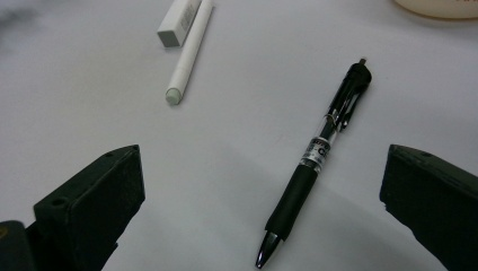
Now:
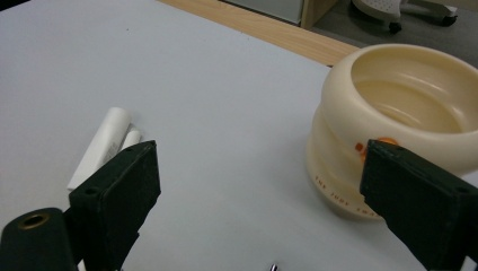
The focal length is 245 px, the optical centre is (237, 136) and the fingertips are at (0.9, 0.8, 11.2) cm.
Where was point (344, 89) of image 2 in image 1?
out of view
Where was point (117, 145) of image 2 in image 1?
[194, 8]
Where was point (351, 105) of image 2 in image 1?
out of view
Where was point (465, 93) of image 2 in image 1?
out of view
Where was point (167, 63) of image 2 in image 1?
out of view
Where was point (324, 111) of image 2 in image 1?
out of view
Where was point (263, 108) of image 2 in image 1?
out of view
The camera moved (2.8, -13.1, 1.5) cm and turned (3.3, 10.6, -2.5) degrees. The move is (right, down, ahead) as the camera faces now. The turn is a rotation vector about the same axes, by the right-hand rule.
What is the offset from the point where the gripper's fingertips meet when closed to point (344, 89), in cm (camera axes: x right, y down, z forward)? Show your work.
Same point in image 1: out of view, so can't triangulate
Estimated depth ~ 14.4 cm
Right of the camera = (x - centre x) * depth / focal length = (344 - 237) * 14.4 / 245 = 6.3 cm
Down from the camera = (y - centre y) * depth / focal length = (89 - 136) * 14.4 / 245 = -2.8 cm
Offset = (right, down, depth) - fingertips = (6.3, -2.8, 14.4) - (0.9, 0.8, 11.2) = (5.4, -3.6, 3.2) cm
If I closed now, would that point be between the fingertips? no
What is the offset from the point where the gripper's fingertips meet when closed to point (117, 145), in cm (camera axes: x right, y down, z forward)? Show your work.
Same point in image 1: (194, 8)
Lens distortion: small
With the camera's turn undone = (194, 8) rotated by (-3.3, -10.6, 2.5) degrees = (153, 17)
Parallax in y = 17 - 145 = -128 px
Pixels from centre = 17 - 136 = -119 px
Depth = (focal length * move down - pixels from centre * move ahead) / parallax = (245 * (-13.1) - (-119) * 1.5) / (-128) = (-3209.5 - (-178.5)) / (-128) = -3031 / (-128) = 23.7 cm
Right of the camera = (x - centre x) * depth / focal length = (117 - 237) * 23.7 / 245 = -11.6 cm
Down from the camera = (y - centre y) * depth / focal length = (145 - 136) * 23.7 / 245 = 0.9 cm
Offset = (right, down, depth) - fingertips = (-11.6, 0.9, 23.7) - (0.9, 0.8, 11.2) = (-12.5, 0.1, 12.5) cm
If I closed now, would that point be between the fingertips? no
